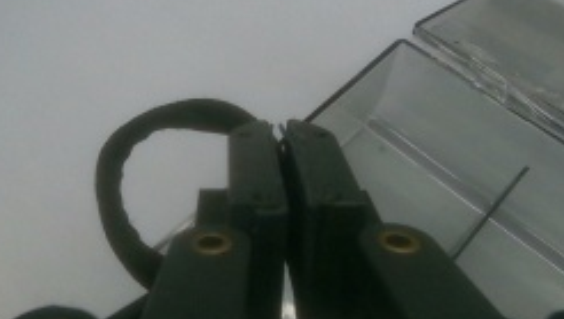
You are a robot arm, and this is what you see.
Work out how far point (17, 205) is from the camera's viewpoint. It's 19.6 cm away.
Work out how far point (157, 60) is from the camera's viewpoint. It's 23.9 cm away.
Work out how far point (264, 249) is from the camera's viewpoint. It's 7.5 cm away.
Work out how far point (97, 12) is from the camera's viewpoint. It's 25.4 cm away.
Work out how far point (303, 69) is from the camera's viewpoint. It's 24.1 cm away.
